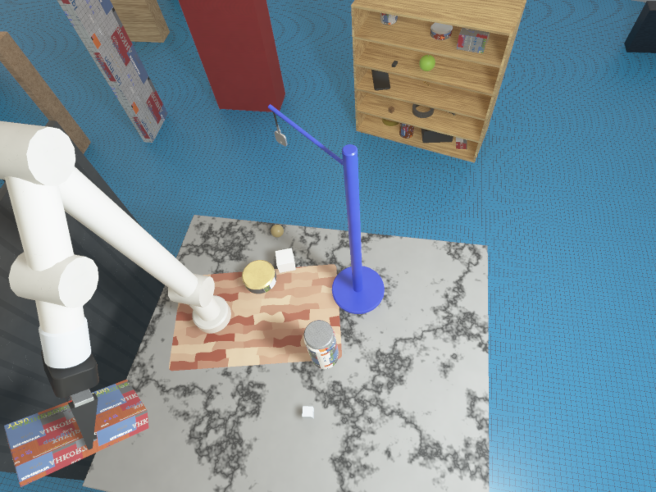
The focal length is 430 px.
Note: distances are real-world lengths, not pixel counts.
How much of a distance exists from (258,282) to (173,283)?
0.897 ft

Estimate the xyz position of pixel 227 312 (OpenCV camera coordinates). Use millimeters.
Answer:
(-244, 161, 1055)

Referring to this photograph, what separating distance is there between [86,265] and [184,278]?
0.296 meters

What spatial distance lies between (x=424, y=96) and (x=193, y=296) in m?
1.498

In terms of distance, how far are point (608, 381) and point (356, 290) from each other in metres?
1.085

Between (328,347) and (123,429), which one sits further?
(328,347)

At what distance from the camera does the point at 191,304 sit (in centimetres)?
93.8

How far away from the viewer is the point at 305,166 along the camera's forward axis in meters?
2.166

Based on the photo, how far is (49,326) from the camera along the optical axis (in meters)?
0.570

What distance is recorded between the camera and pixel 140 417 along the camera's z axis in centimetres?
68.5

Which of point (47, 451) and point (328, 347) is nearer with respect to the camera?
point (47, 451)

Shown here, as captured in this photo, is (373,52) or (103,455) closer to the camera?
(103,455)

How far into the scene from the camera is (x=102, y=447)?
2.156 feet

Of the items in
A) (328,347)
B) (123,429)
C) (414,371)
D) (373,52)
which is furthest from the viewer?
(373,52)

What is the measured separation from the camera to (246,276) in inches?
43.24

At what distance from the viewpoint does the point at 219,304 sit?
1064mm

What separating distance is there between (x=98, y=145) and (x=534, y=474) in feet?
8.233

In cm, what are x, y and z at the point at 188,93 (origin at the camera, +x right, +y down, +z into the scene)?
(-81.9, -89.2, 254.1)

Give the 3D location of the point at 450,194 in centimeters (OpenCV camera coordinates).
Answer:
(56.6, -23.7, 200.1)

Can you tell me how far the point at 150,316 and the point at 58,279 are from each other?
104.8cm

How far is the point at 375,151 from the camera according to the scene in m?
2.181

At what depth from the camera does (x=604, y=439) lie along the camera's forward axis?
4.693ft

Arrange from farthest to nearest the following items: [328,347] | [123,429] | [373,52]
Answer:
1. [373,52]
2. [328,347]
3. [123,429]
